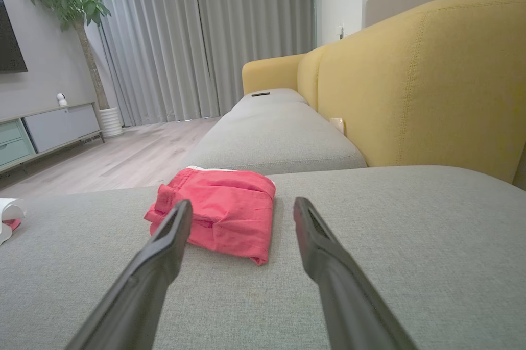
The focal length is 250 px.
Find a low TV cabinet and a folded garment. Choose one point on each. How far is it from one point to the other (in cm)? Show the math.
Low TV cabinet: pixel (4, 141), depth ≈ 191.6 cm
Folded garment: pixel (223, 210), depth ≈ 27.8 cm
Offset across the image ≈ 187.7 cm
Depth offset = 191.6 − 27.8 = 163.8 cm
Distance = √(offset across the image² + depth offset²) = √(187.7² + 163.8²) = 249.1 cm
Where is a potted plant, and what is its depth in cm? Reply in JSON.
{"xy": [76, 13], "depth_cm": 284.7}
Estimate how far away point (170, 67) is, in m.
3.71
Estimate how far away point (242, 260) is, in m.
0.27
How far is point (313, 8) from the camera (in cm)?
322.7
